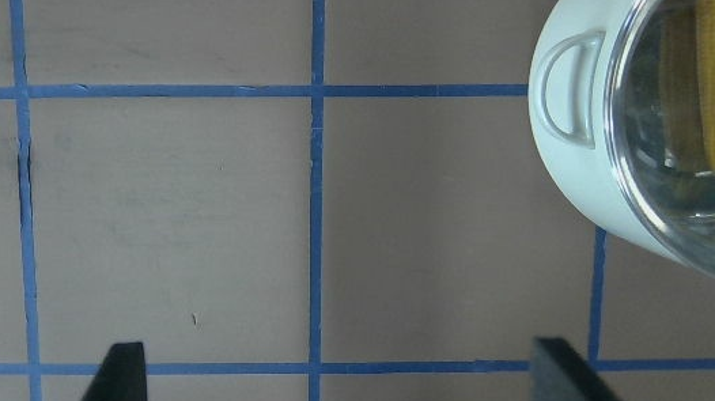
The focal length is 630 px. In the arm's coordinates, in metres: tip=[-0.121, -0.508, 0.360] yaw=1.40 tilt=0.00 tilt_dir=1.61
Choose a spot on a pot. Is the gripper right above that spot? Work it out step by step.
Pot: pixel (623, 68)
Going straight down, the gripper lands at: (298, 151)
Error right in the image ≈ 0.194 m
Error up in the image ≈ 0.069 m
Image right, in the arm's axes = (cos(yaw), sin(yaw)) = (cos(1.40), sin(1.40)) = (0.170, 0.985)
Image up, in the arm's axes = (-sin(yaw), cos(yaw)) = (-0.985, 0.170)
Move = error right · image right + error up · image up = 0.194 · (0.170, 0.985) + 0.069 · (-0.985, 0.170) = (-0.035, 0.203) m
Goal = tip + move = (-0.121, -0.508) + (-0.035, 0.203) = (-0.156, -0.305) m
Length of the move = √((-0.035)² + 0.203²) = 0.206 m
Lined up (within 0.02 m)? 0.206 ≥ 0.02, so no
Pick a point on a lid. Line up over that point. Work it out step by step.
Lid: pixel (662, 65)
Going straight down, the gripper lands at: (298, 151)
Error right in the image ≈ 0.281 m
Error up in the image ≈ 0.070 m
Image right, in the arm's axes = (cos(yaw), sin(yaw)) = (cos(1.40), sin(1.40)) = (0.170, 0.985)
Image up, in the arm's axes = (-sin(yaw), cos(yaw)) = (-0.985, 0.170)
Move = error right · image right + error up · image up = 0.281 · (0.170, 0.985) + 0.070 · (-0.985, 0.170) = (-0.021, 0.289) m
Goal = tip + move = (-0.121, -0.508) + (-0.021, 0.289) = (-0.142, -0.219) m
Length of the move = √((-0.021)² + 0.289²) = 0.290 m
Lined up already (within 0.02 m)? 0.290 ≥ 0.02, so no
